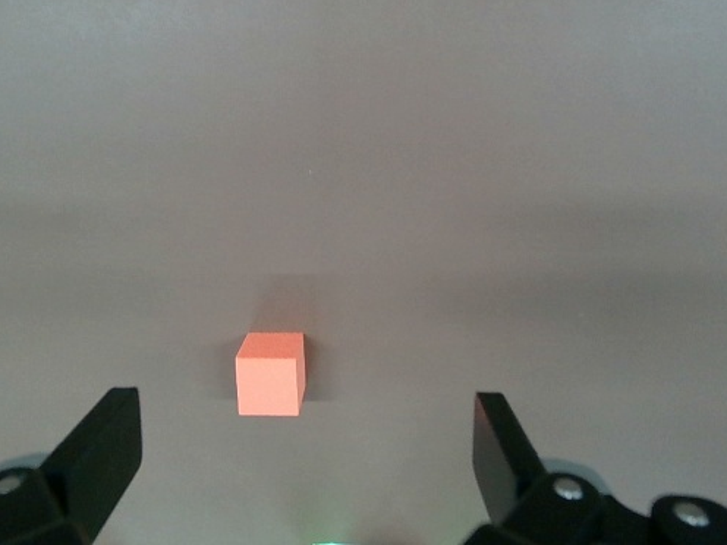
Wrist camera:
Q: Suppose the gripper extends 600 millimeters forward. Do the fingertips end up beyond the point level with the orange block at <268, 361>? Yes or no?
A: Yes.
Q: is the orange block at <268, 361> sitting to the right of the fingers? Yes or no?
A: No.
